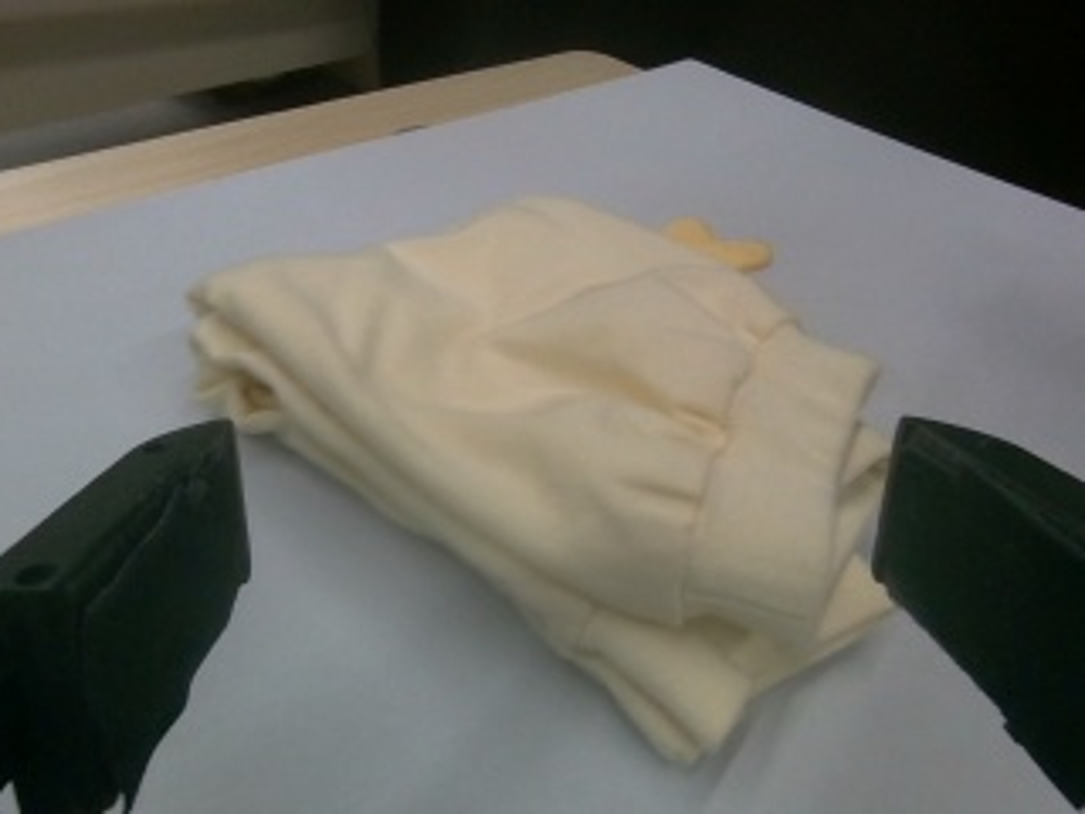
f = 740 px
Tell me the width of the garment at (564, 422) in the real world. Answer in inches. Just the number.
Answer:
7.7
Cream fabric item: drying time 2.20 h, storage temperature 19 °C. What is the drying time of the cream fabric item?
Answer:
The drying time of the cream fabric item is 2.20 h.
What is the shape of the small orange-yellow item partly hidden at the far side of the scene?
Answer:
Rounded and lobed
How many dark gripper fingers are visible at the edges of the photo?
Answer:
There are two dark gripper fingers visible.
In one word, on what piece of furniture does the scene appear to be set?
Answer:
Table
